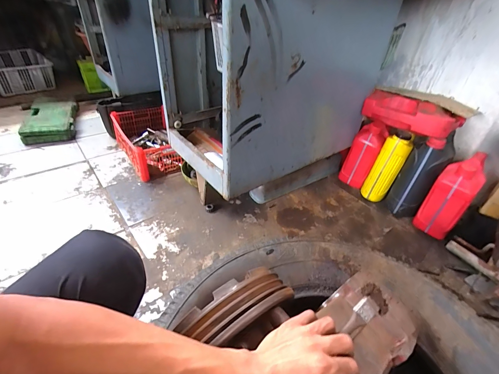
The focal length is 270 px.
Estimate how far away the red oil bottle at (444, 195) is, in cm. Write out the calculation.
Endpoints: (481, 151), (425, 232)
True size ≈ 34.2 cm
Apparent size = √((481 − 425)² + (232 − 151)²) = 98 px
Depth = focal length × true size / apparent size = 270 × 34.2 / 98 = 94.2 cm
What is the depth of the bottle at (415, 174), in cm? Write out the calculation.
Endpoints: (454, 131), (394, 215)
True size ≈ 39.0 cm
Apparent size = √((454 − 394)² + (215 − 131)²) = 103 px
Depth = focal length × true size / apparent size = 270 × 39.0 / 103 = 102.2 cm
